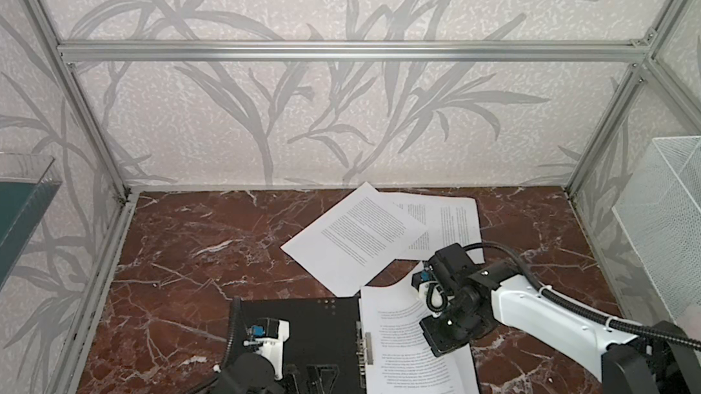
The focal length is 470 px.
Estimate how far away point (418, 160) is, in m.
1.218
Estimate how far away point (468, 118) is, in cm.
112.7
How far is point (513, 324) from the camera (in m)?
0.629
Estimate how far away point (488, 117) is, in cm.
112.2
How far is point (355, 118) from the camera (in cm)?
112.4
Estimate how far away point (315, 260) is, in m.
1.091
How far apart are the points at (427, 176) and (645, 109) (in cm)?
49.5
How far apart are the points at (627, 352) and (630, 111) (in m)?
0.790
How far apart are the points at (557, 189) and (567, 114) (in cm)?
21.9
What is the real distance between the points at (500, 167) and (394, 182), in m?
0.280
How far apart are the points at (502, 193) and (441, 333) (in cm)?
57.3
